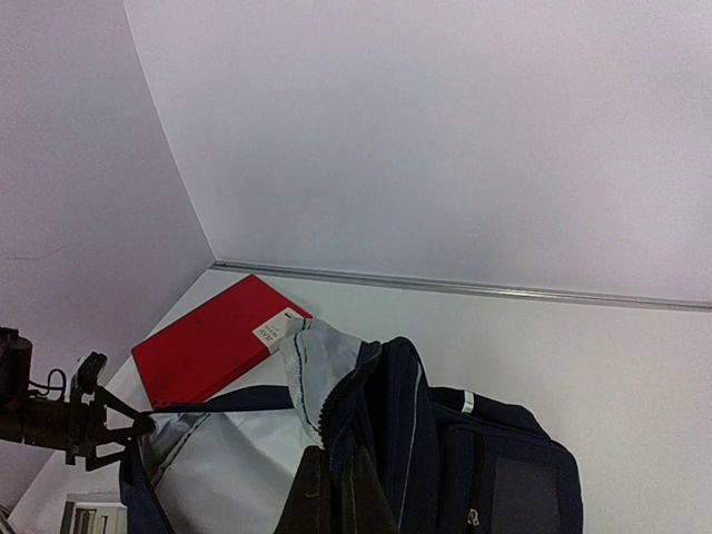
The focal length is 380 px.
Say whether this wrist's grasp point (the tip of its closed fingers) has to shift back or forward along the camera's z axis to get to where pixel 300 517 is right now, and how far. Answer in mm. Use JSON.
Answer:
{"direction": "back", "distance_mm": 32}

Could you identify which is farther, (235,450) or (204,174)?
(204,174)

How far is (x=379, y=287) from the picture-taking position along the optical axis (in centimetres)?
70.0

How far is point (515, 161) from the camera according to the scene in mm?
517

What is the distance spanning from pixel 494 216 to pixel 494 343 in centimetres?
20.2

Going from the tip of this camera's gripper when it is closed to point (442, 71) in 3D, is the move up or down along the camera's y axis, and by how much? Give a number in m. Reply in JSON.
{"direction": "up", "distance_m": 0.326}

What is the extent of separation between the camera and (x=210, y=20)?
53.6 cm

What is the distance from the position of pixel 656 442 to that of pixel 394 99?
1.977 feet

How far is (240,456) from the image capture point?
0.34 meters

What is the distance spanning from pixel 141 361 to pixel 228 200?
37.4 cm

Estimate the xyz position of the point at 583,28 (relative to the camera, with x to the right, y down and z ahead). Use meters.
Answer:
(0.304, -0.310, 0.364)

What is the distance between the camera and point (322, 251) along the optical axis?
77.1cm

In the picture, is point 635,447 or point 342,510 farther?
point 635,447

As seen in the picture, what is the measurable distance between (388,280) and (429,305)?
110 mm

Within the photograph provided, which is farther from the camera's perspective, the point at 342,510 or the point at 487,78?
the point at 487,78

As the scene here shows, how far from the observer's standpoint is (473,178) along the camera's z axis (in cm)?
56.0

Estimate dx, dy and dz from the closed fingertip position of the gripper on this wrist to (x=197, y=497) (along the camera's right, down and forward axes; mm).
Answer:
(-147, 170, 209)

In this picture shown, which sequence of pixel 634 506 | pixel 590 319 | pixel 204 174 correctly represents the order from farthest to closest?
pixel 204 174, pixel 590 319, pixel 634 506

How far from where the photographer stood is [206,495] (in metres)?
0.31

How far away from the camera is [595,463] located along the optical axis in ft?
1.16

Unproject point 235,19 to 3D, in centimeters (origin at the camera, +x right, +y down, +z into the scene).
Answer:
(-18.7, -41.1, 52.5)

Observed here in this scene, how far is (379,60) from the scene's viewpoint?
0.50 meters

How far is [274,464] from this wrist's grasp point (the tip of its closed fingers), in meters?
0.29

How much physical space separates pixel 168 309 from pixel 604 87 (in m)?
0.91

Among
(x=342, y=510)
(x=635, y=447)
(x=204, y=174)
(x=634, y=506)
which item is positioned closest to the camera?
(x=342, y=510)

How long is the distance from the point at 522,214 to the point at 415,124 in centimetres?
22.0

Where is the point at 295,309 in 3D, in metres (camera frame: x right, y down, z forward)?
(-0.092, 0.074, 0.662)
